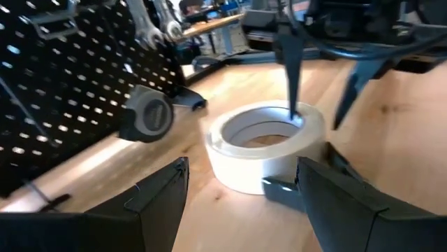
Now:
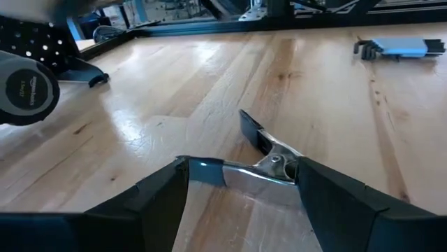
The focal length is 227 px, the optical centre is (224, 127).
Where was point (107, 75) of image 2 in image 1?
[206, 100]
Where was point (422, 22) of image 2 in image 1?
out of view
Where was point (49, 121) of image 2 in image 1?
[162, 139]
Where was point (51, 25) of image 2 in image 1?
[168, 60]
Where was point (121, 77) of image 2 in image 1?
[217, 102]
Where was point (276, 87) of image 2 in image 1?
[379, 121]
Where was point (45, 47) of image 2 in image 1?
[162, 78]
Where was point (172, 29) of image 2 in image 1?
[262, 56]
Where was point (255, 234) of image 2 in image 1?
out of view
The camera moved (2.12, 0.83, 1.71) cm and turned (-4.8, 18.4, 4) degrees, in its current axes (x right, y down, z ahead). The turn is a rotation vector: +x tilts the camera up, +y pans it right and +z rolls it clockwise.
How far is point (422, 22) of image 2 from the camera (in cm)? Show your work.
Same point in image 1: out of view, so can't triangulate
Estimated depth: about 38.1 cm
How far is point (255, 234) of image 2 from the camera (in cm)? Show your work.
Same point in image 1: out of view, so can't triangulate
Estimated depth: about 12.5 cm
